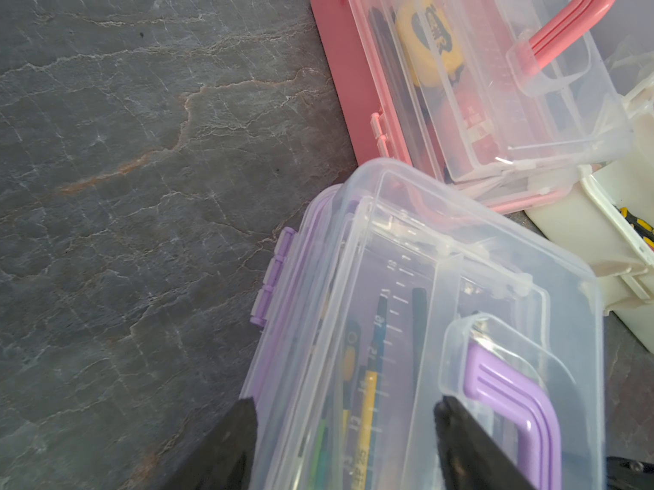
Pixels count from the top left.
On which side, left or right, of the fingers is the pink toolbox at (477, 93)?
Right.
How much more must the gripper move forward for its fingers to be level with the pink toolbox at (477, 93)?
13.5 cm.
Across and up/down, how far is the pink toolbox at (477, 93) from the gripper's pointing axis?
Right 8.4 cm; up 9.0 cm.
